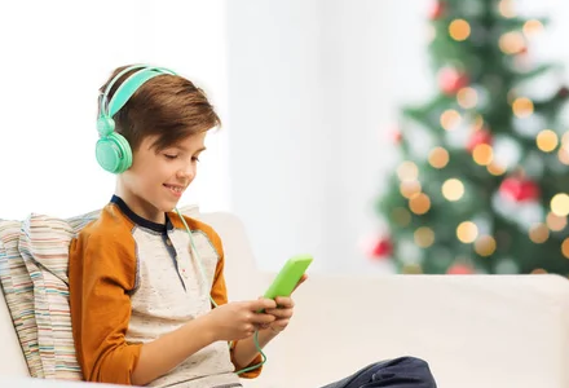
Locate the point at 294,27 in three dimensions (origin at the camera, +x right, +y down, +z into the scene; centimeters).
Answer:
(4, -68, 482)

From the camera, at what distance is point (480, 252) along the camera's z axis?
3.88 metres

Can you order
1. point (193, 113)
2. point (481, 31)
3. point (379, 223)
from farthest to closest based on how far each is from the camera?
point (379, 223) → point (481, 31) → point (193, 113)

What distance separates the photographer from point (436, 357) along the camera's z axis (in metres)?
2.56

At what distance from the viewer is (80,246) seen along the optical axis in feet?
6.55

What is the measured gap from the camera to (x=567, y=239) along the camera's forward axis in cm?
375

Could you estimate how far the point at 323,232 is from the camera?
16.4 feet

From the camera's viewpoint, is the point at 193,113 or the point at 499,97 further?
the point at 499,97

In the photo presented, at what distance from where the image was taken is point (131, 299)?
77.6 inches

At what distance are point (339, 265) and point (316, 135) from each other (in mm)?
567

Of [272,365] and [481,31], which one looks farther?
[481,31]

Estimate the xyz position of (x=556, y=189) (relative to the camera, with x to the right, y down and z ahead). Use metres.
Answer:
(0.87, -0.01, 3.76)

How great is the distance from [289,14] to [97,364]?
10.1 feet

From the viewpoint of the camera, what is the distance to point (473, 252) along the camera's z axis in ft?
12.7

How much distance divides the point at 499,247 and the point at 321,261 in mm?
1262

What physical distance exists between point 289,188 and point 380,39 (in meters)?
0.74

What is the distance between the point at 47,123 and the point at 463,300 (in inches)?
57.2

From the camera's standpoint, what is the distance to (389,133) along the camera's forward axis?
403cm

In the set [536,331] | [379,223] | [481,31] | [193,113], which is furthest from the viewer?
[379,223]

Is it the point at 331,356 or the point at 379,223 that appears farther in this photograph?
the point at 379,223

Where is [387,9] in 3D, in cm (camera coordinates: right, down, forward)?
(43, -77, 486)

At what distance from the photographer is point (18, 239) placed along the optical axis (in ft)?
6.58

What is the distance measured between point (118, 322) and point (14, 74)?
1.60 meters
